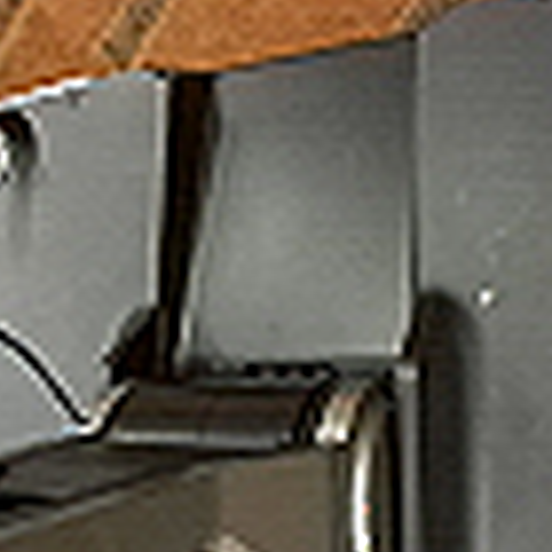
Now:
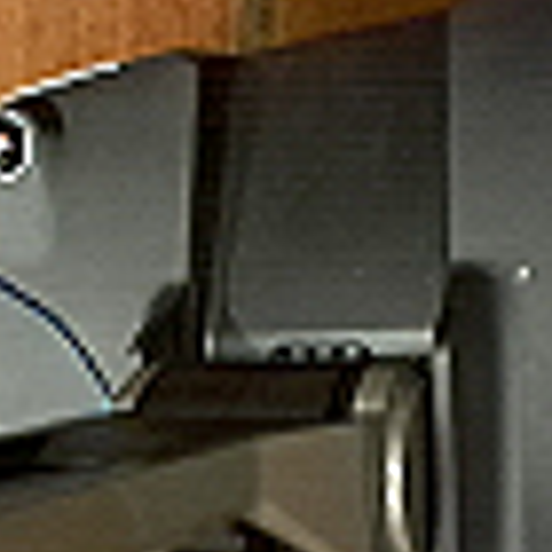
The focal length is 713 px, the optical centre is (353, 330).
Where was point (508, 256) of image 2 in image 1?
[474, 279]
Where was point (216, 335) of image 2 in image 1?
[187, 350]
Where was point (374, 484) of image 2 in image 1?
[339, 513]
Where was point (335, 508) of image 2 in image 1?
[299, 538]
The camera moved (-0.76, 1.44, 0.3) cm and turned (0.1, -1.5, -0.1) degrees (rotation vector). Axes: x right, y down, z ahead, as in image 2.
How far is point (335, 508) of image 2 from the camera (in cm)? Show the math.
Same point in image 1: (299, 538)
Lens distortion: small
With the camera's turn undone = (299, 538) rotated by (-0.1, 1.5, 0.1) degrees = (317, 539)
Disparity in y = 539 − 508 = 31 px
Pixels from centre = 539 − 330 = 209 px
Depth = (focal length × move down − pixels from centre × move ahead) / disparity = (713 × 1.44 − 209 × 0.3) / 31 = (1026.72 − 62.7) / 31 = 964.02 / 31 = 31.1 cm
